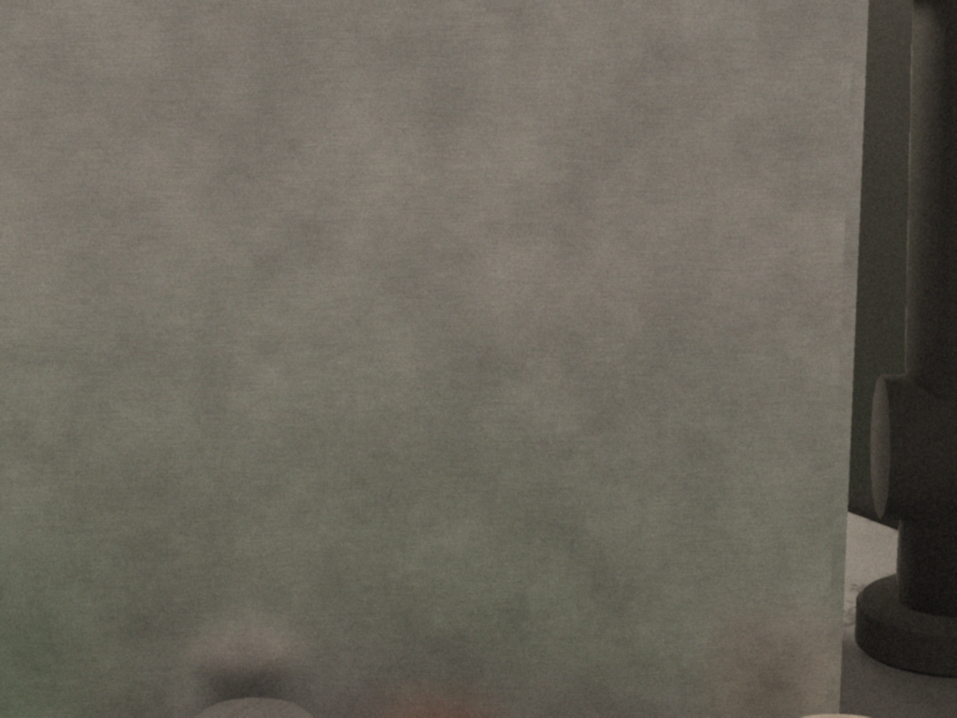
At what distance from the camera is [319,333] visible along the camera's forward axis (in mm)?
1426

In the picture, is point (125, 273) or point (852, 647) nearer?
point (125, 273)

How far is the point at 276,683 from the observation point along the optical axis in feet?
4.828

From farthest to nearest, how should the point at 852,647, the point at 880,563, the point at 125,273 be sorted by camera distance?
the point at 880,563 > the point at 852,647 > the point at 125,273

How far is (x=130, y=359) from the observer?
55.81 inches

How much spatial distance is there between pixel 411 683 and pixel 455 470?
0.405 ft

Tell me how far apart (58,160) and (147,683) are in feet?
0.952

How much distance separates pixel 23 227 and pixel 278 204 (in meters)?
0.132

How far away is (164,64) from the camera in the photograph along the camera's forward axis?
1.382 metres

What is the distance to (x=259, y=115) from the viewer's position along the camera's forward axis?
1.394 m

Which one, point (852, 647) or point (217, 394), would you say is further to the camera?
point (852, 647)

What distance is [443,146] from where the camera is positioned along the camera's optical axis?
55.49 inches

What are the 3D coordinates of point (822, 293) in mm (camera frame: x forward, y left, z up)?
(1454, -185, 35)

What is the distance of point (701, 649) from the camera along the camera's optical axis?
58.93 inches

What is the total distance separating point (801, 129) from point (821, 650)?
294mm

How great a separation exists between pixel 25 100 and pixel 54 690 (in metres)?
0.321

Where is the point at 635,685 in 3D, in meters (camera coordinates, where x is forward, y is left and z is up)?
(1.497, -0.087, -0.181)

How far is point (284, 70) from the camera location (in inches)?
54.72

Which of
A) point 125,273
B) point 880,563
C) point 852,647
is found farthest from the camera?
point 880,563

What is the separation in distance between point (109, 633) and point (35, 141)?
27.0 centimetres

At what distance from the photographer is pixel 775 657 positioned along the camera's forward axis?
150.3cm

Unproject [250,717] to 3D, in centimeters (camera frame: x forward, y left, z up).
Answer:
(142.1, 12.0, -18.9)
